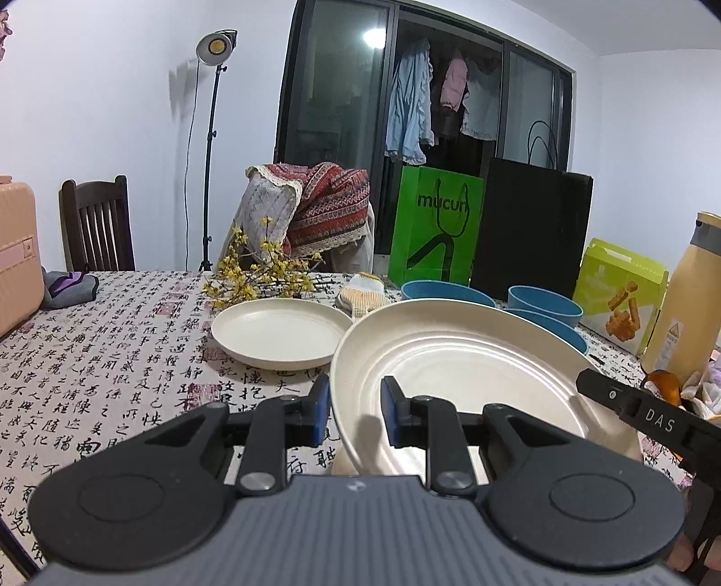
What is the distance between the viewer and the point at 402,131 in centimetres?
256.3

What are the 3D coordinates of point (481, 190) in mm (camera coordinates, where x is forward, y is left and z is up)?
(702, -283, 249)

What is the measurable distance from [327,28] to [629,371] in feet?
7.846

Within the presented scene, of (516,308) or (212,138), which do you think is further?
(212,138)

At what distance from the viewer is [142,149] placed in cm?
117.8

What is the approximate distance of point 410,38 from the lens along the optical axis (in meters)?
2.197

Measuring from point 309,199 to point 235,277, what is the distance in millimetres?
665

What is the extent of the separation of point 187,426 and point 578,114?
332.4cm

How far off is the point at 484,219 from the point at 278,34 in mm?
1825

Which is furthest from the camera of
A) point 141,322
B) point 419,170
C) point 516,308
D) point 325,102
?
point 325,102

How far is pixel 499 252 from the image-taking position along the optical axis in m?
0.728

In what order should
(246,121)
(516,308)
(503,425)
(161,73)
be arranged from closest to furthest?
(503,425) → (516,308) → (161,73) → (246,121)

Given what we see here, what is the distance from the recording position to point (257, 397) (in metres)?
0.339

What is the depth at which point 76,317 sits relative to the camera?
0.429m

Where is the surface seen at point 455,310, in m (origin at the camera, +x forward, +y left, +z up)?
(0.232, -0.069, -0.007)

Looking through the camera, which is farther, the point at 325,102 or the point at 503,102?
the point at 503,102

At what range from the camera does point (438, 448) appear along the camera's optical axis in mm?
74

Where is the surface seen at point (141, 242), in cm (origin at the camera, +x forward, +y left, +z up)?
(131.3, 100.0, 26.6)

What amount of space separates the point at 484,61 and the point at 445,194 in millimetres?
2689

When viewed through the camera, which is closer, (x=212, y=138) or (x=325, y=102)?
(x=212, y=138)

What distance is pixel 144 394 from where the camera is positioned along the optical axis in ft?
0.998

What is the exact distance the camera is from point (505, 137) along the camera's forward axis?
2.220m

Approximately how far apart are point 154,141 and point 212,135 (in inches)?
12.94
